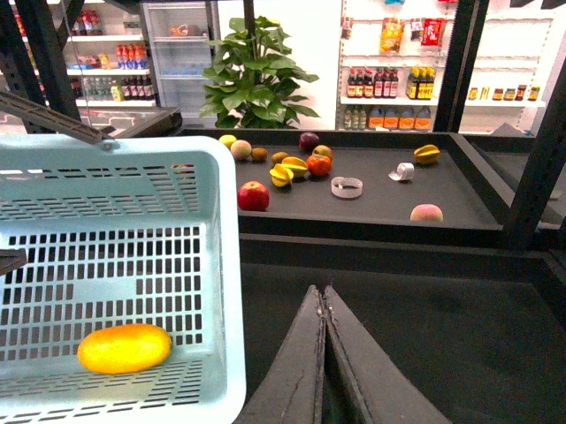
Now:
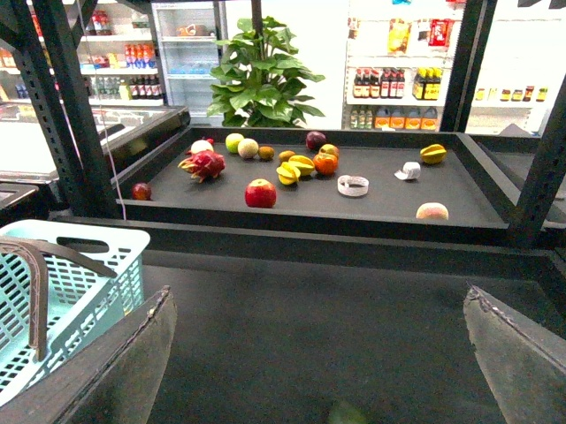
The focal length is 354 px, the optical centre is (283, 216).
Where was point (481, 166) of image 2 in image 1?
[475, 166]
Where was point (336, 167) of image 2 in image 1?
[329, 168]
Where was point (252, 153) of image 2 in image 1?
[245, 154]
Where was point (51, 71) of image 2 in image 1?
[36, 73]
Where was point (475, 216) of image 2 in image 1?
[469, 218]
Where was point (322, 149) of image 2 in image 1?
[315, 150]
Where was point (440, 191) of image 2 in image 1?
[434, 192]
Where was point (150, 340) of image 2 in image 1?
on the gripper
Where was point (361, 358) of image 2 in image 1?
hidden
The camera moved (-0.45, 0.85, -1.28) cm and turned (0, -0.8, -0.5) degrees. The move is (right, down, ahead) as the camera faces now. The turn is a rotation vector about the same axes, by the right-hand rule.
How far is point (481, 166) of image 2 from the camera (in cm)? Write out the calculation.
Same point in image 1: (475, 166)
Lens distortion: small
With the camera's turn undone = (475, 166) rotated by (0, 0.8, 0.5) degrees = (482, 167)
Parallax in x = 482 − 481 = 1 px, too small to triangulate
Estimated depth ≈ 114.7 cm
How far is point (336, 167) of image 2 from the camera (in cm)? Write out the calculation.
Same point in image 1: (329, 168)
Lens distortion: small
With the camera's turn undone = (329, 168) rotated by (0, 0.8, 0.5) degrees = (334, 168)
Parallax in x = 334 − 336 = -2 px, too small to triangulate
Estimated depth ≈ 123.7 cm
